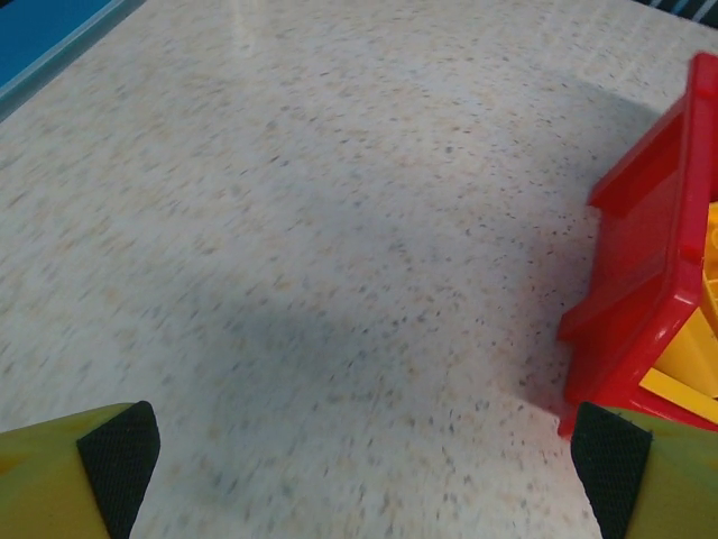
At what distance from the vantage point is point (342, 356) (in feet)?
0.624

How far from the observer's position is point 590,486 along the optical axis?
87 mm

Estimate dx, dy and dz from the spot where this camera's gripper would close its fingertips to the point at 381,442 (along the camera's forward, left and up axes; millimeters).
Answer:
(82, -8, -36)

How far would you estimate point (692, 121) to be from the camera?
0.573ft

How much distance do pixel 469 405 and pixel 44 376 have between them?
17.3 cm

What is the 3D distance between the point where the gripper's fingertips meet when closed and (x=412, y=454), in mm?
93

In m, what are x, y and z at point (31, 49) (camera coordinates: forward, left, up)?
(0.259, 0.195, 0.131)

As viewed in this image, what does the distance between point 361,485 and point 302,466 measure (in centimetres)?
2.4

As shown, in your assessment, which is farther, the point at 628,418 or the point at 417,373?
the point at 417,373

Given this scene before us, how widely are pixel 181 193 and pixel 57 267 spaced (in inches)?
2.52

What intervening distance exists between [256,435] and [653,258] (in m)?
0.162

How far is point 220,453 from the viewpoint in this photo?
0.166 metres

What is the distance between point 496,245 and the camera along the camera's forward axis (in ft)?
0.752

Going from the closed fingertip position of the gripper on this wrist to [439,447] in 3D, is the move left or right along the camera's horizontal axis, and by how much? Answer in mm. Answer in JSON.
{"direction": "right", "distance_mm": 31}

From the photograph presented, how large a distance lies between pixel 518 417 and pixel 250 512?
11.5 cm

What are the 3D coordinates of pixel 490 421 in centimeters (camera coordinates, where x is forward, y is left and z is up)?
(18.5, -5.6, -6.5)

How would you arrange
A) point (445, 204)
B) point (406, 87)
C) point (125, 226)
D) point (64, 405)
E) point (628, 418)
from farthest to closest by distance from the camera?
point (406, 87) → point (445, 204) → point (125, 226) → point (64, 405) → point (628, 418)

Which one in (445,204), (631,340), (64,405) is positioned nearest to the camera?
(631,340)

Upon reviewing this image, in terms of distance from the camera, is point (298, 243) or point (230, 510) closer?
point (230, 510)

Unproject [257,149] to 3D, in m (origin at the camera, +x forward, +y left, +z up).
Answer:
(0.239, 0.056, 0.065)

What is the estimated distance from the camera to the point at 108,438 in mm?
76

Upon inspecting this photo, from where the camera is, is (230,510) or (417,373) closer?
(230,510)

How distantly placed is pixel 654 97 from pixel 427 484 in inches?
12.23

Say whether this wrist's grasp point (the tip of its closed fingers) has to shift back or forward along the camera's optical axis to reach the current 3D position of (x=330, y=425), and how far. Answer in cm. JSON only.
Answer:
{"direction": "forward", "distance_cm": 8.3}

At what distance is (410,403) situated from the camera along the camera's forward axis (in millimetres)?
184

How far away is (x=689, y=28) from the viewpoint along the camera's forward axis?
1.179ft

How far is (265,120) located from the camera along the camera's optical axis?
0.820 feet
